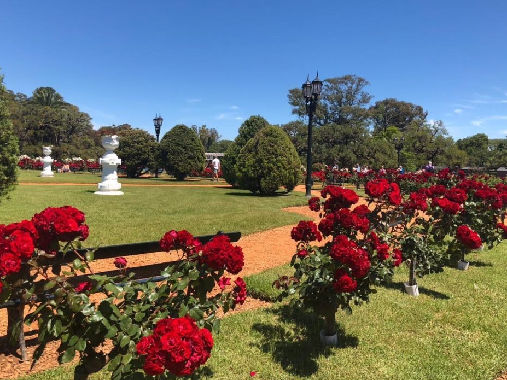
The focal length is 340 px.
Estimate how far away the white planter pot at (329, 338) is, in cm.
304.7
